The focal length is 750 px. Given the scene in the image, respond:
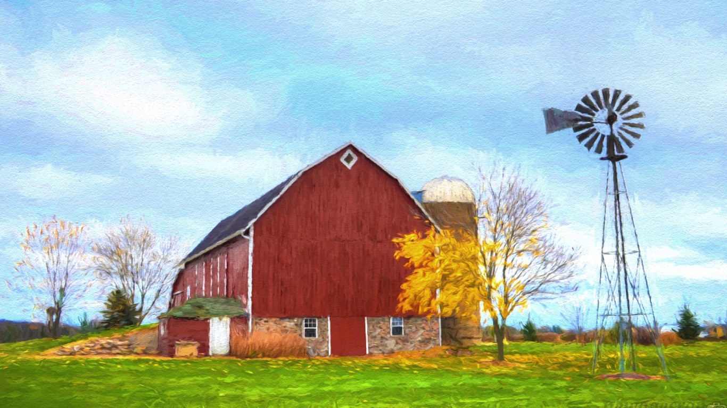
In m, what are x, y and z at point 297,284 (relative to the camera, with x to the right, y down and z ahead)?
(-2.81, 3.40, 31.88)

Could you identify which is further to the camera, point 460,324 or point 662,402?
point 460,324

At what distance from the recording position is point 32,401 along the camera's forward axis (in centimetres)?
1530

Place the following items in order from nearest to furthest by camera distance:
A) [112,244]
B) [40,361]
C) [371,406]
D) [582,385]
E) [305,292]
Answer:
1. [371,406]
2. [582,385]
3. [40,361]
4. [305,292]
5. [112,244]

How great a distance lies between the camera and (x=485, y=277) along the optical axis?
28.3 metres

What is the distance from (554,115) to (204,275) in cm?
2183

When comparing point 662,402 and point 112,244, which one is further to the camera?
point 112,244

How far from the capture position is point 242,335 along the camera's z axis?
30.6 metres

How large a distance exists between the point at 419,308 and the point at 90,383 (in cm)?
1679

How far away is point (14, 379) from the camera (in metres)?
19.6

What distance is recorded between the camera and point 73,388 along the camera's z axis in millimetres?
17641

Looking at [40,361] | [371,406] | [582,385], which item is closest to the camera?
[371,406]

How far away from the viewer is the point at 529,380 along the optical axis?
67.5 feet

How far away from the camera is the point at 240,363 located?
86.3 ft

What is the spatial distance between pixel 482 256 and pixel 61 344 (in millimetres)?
23681

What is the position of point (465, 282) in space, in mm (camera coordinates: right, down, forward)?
(3865, 2987, 28547)

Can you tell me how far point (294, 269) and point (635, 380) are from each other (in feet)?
50.9

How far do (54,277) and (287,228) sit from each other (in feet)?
76.0

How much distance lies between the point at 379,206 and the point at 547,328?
1613 centimetres

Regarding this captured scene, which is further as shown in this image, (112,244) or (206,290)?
(112,244)

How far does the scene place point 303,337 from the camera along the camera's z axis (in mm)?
31641

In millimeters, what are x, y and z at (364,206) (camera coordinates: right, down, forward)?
(35, 94, 33250)

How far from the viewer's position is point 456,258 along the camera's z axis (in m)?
28.8
